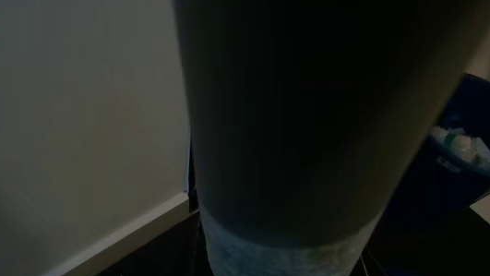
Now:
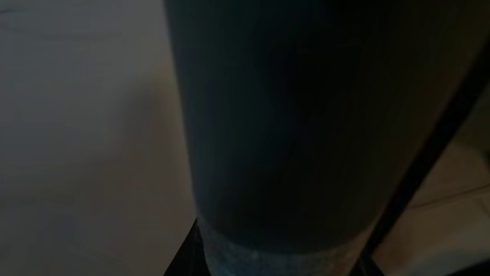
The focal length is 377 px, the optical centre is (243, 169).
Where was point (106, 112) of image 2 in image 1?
out of view
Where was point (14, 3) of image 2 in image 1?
out of view
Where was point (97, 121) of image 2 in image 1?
out of view
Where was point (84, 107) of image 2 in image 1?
out of view
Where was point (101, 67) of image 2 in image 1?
out of view
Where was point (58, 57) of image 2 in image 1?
out of view
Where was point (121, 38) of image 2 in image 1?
out of view
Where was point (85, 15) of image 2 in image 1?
out of view
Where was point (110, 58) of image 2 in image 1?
out of view
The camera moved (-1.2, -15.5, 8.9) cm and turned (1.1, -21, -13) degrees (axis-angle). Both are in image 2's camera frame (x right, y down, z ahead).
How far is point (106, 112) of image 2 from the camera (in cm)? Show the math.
Match in image 1: out of view, so can't triangulate
Depth ~ 21.4 cm
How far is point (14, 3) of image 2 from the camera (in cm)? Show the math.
Match in image 1: out of view, so can't triangulate
Depth ~ 16.0 cm
